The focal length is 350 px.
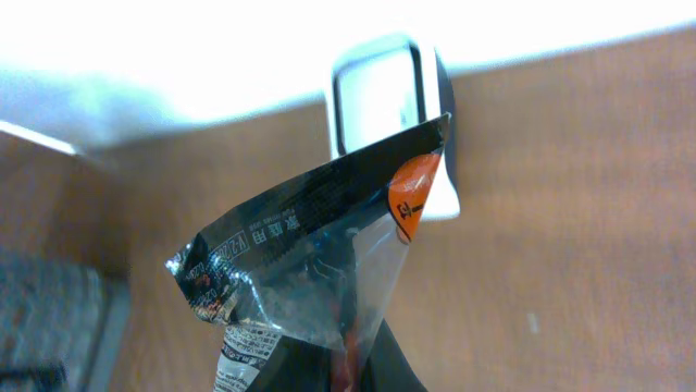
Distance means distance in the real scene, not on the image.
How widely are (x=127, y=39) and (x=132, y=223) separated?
0.297 m

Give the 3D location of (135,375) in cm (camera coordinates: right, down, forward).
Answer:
(-26.0, 22.4, 43.4)

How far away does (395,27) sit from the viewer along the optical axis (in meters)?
0.261

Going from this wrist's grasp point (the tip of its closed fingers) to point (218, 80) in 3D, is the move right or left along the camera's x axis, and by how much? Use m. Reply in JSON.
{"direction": "left", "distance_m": 0.151}

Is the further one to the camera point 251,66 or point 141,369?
point 141,369

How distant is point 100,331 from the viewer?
1.484ft

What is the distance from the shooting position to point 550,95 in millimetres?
274

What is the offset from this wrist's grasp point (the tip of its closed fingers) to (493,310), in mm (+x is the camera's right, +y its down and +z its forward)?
(106, 47, 155)

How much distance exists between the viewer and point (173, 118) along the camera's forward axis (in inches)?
21.41

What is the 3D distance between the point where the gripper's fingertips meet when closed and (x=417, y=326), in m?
0.200

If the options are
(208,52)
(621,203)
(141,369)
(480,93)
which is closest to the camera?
(621,203)

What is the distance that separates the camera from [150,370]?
422 mm

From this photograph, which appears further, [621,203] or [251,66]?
[251,66]

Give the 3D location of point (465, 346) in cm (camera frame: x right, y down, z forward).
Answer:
(8.7, 10.9, 25.2)

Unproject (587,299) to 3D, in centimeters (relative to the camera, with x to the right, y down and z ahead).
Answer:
(15.5, 6.7, 22.3)

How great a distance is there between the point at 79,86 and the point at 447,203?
0.529 metres

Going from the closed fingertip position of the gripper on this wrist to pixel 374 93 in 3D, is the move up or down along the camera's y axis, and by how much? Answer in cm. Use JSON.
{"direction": "up", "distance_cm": 11.1}

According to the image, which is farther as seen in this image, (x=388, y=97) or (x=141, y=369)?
(x=141, y=369)

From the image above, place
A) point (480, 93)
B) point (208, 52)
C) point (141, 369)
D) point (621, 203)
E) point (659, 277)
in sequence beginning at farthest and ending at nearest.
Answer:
point (141, 369)
point (208, 52)
point (480, 93)
point (621, 203)
point (659, 277)

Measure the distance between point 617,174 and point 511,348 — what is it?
13.7cm

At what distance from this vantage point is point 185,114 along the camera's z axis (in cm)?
52.8

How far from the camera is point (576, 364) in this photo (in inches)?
8.51

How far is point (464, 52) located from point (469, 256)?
181 mm

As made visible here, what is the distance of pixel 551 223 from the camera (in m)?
0.247

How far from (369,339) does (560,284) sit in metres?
0.216

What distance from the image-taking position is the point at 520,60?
0.296 meters

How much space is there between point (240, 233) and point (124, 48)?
1.338 feet
